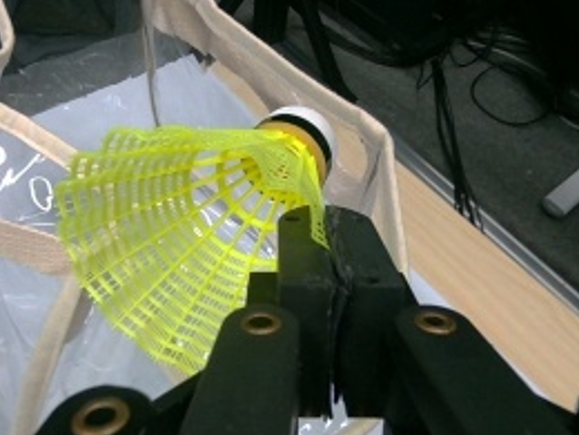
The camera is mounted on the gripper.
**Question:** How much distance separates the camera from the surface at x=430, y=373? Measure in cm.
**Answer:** ~6.0 centimetres.

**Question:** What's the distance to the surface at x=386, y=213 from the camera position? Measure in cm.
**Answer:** ~17.4 centimetres.

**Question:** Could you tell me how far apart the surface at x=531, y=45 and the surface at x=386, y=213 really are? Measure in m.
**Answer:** ~1.802 metres.

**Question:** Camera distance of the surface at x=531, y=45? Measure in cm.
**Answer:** ~167.8 centimetres.

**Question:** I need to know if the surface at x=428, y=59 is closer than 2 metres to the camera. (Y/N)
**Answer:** Y.

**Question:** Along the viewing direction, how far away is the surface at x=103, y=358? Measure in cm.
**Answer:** ~31.8 centimetres.

